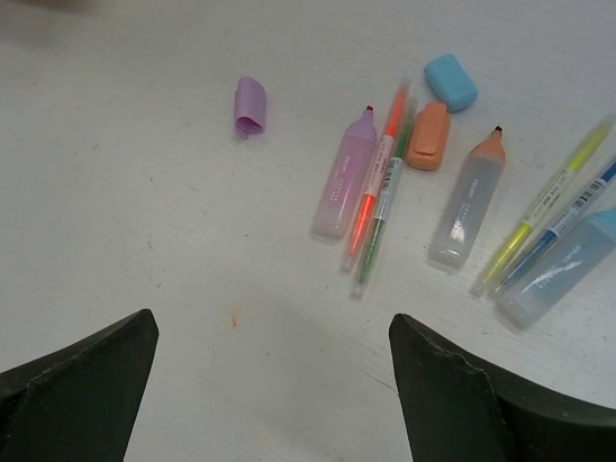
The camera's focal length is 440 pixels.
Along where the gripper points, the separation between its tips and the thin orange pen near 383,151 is 17.9 centimetres.
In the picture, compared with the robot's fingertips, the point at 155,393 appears lower.
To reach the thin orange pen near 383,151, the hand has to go right.
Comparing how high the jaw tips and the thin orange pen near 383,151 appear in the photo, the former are lower.
